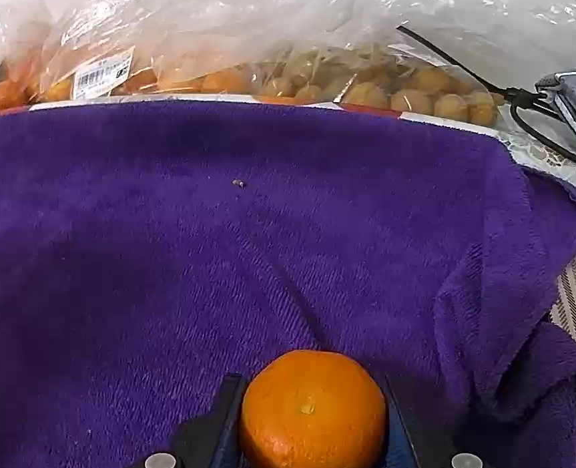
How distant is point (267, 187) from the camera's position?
19.4 centimetres

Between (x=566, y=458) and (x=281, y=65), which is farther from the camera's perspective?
(x=281, y=65)

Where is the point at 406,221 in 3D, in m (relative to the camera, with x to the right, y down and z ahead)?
(0.051, -0.006, 0.174)

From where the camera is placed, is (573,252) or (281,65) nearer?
(573,252)

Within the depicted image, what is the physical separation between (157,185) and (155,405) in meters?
0.117

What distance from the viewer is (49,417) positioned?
4.59 inches

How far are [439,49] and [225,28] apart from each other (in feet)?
0.475

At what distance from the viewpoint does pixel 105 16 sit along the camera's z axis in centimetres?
26.0

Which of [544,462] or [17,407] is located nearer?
[544,462]

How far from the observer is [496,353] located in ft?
0.355

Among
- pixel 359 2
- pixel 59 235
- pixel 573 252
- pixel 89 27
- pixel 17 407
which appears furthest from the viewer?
pixel 89 27

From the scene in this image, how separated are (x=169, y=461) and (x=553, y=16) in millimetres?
258

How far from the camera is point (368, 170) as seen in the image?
0.186 m

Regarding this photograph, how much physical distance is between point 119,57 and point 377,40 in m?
0.182

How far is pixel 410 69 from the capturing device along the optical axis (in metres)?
0.239

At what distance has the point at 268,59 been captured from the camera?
0.243 metres

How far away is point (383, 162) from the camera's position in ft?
0.601

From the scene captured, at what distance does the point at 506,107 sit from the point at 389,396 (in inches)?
8.73

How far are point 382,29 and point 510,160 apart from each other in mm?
116

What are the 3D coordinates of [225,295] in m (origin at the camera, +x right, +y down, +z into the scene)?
(-0.023, 0.023, 0.152)

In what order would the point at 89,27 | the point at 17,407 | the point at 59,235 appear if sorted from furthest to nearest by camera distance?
the point at 89,27 → the point at 59,235 → the point at 17,407

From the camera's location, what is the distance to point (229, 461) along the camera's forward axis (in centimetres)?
8.1

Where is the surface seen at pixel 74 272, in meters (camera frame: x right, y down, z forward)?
(-0.095, 0.015, 0.164)
